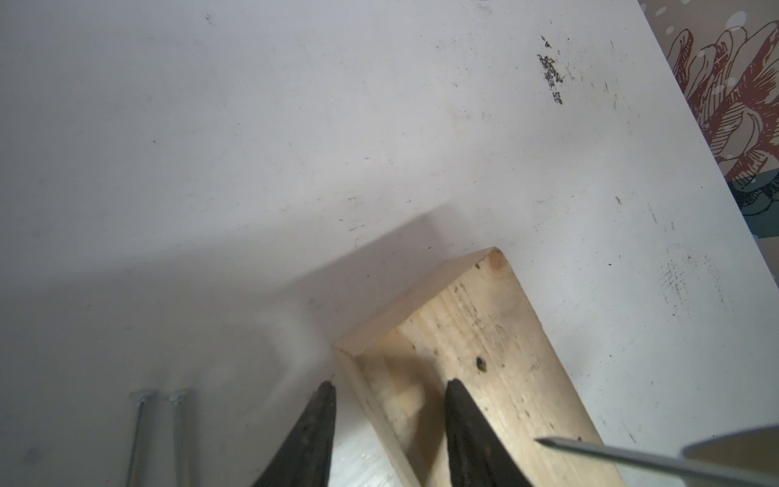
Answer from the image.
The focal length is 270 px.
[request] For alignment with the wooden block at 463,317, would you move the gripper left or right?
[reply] Right!
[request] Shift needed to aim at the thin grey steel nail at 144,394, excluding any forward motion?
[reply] It needs 8.4 centimeters left and 0.0 centimeters down.
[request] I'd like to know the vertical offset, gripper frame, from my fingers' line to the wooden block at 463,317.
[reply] 1.4 centimeters up.
